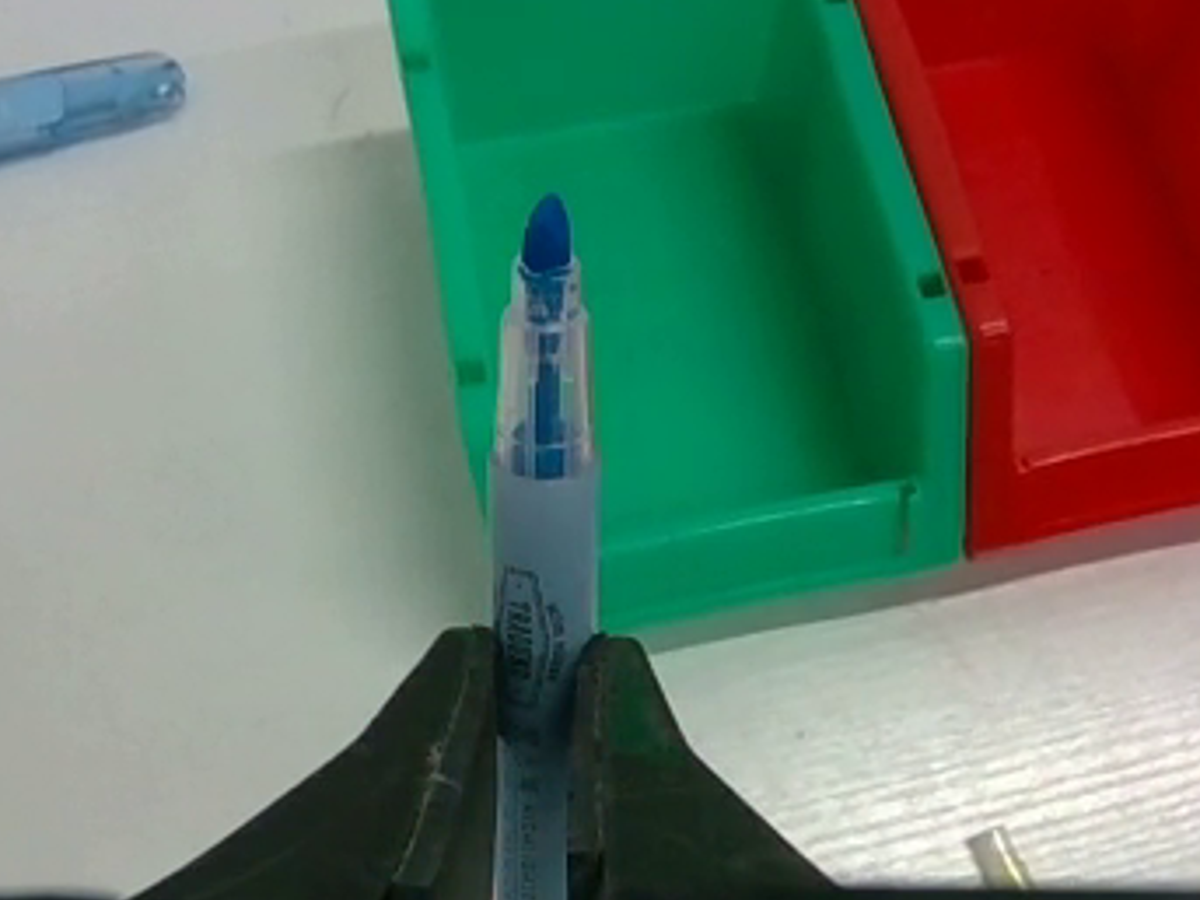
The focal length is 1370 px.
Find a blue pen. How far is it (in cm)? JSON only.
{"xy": [547, 414], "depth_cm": 12.6}
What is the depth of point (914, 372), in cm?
33.0
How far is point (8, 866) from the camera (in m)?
0.355
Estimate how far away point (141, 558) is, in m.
0.384
